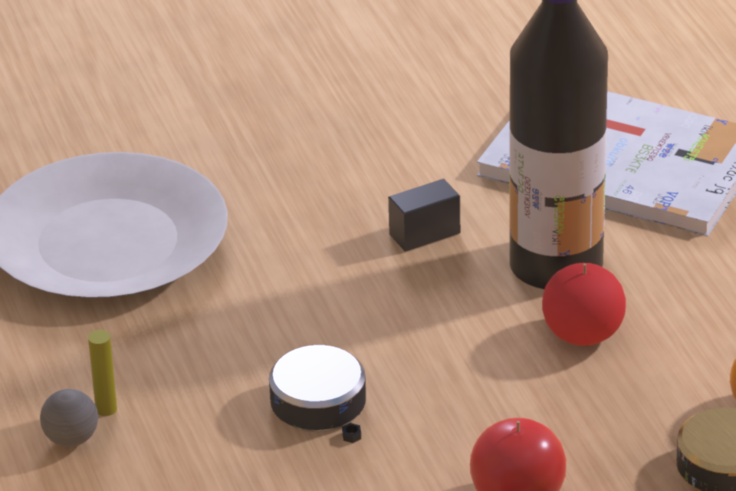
**Say whether the block at (424, 215) is located less than 2 m from the camera that shot this. Yes or no?**
no

**Range to the can at (317, 388)? Answer in a sentence.**
By my estimate, the can at (317, 388) is 2.74 m from the camera.

**Tell me the distance from the viewpoint to the nut at (351, 429). Answer in a sentence.**
Measured from the camera, the nut at (351, 429) is 2.75 m away.

**Of the point at (502, 428) and the point at (160, 165), is the latter farther from the camera? Yes or no?**
yes

**how far away is the nut at (351, 429) from the point at (576, 179)
Answer in a sentence.**
The real-world distance between the point at (576, 179) and the nut at (351, 429) is approximately 0.31 m.

**What's the distance between the block at (424, 215) and the can at (317, 388)? Answer in a sentence.**
A string stretched from the block at (424, 215) to the can at (317, 388) would measure 0.27 m.

**Compute the depth of the ball at (68, 417) in camera coordinates. Answer in a sentence.**
The range from the camera to the ball at (68, 417) is 2.71 m.

